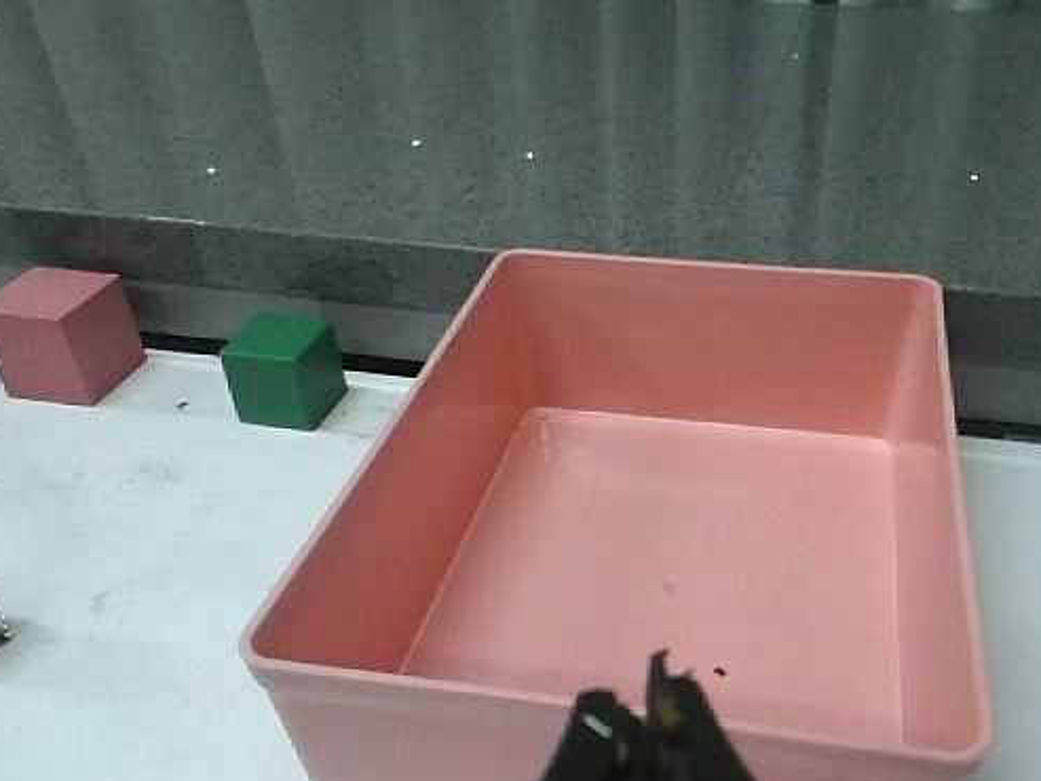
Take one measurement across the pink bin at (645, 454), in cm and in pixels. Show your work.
Actual size ≈ 23.5 cm
Edges: (331, 511), (974, 606)
Apparent size = √((974 - 331)² + (606 - 511)²) = 650 px
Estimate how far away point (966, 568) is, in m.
0.365
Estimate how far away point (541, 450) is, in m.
0.590
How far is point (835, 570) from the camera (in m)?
0.508
